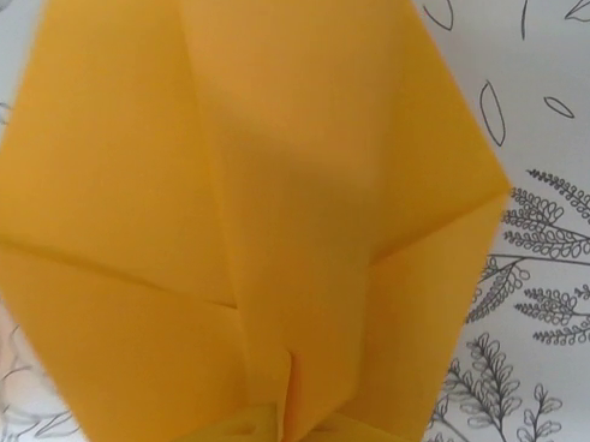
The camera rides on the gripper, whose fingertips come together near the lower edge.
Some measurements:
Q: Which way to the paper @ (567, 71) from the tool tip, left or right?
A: In the photo, the paper @ (567, 71) is found to the right of the gripper.
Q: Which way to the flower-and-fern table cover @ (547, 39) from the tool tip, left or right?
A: In the photo, the flower-and-fern table cover @ (547, 39) is found to the right of the gripper.
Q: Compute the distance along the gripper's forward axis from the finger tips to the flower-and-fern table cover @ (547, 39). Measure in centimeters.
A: Ignoring sideways offset, the flower-and-fern table cover @ (547, 39) is ahead of the fingertips along the gripper's pointing direction by 3.3 centimeters.
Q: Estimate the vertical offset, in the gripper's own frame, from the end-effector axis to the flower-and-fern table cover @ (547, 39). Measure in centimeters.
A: The up/down offset of the flower-and-fern table cover @ (547, 39) from the tool axis, in the gripper frame, is 7.0 centimeters up.
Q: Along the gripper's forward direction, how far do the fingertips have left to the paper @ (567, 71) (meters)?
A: Along where the gripper points, the separation between its tips and the paper @ (567, 71) is 0.031 meters.
